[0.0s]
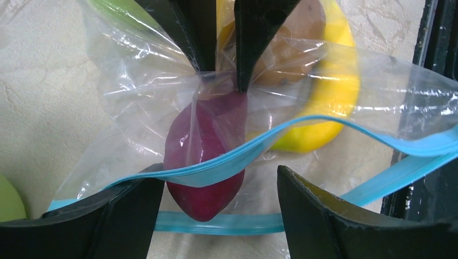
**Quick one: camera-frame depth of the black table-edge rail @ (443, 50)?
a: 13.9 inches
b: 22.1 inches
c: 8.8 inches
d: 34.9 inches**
c

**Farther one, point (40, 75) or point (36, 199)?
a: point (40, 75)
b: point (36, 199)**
a

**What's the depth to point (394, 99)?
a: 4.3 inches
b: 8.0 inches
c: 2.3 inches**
b

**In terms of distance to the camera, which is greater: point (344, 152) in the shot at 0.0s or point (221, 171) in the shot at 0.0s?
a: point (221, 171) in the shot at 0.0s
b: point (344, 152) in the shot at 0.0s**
b

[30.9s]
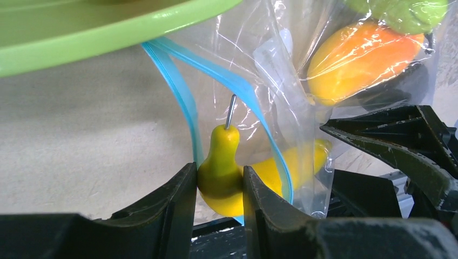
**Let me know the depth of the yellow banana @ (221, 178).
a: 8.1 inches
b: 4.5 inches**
b

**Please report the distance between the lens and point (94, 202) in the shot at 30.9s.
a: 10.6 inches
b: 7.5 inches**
b

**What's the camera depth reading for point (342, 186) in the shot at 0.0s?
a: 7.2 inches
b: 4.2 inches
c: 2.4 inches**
a

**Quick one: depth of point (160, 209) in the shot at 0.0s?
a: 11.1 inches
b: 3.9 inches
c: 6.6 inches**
c

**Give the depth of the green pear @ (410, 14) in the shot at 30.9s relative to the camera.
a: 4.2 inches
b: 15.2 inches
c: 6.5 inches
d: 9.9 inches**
c

